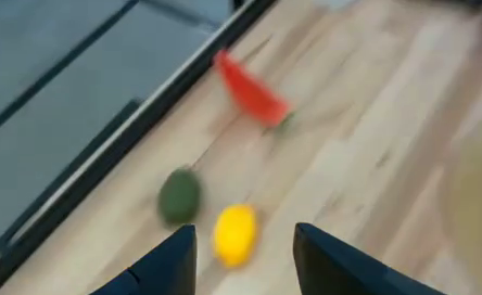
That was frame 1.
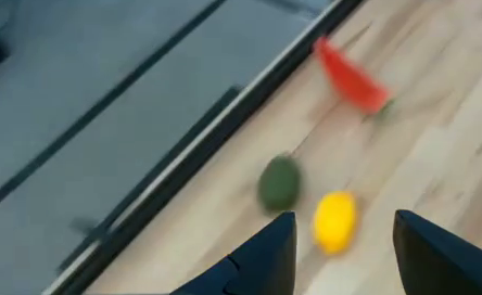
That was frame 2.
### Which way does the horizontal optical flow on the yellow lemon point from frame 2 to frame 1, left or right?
left

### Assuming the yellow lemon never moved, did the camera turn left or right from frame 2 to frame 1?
right

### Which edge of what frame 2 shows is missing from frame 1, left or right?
left

